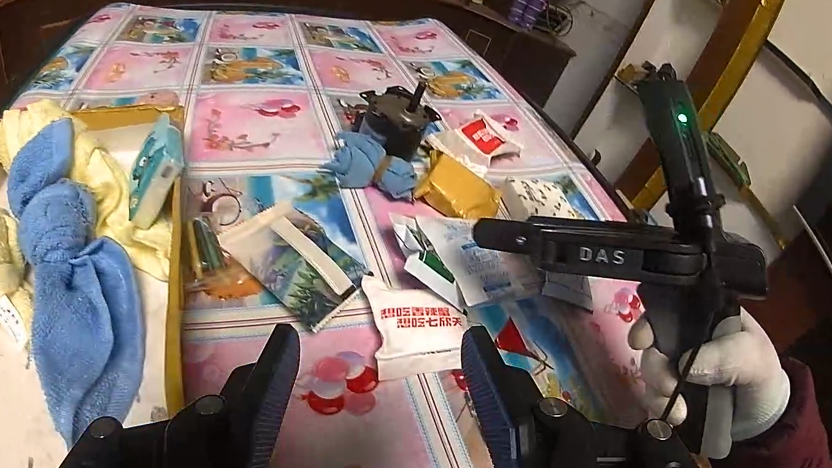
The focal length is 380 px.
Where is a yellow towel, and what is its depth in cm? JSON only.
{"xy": [99, 170], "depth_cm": 20.3}
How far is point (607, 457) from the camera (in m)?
0.063
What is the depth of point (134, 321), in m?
0.172
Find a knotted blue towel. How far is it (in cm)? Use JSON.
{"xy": [358, 165], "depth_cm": 30.8}
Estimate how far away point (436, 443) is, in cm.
19.6
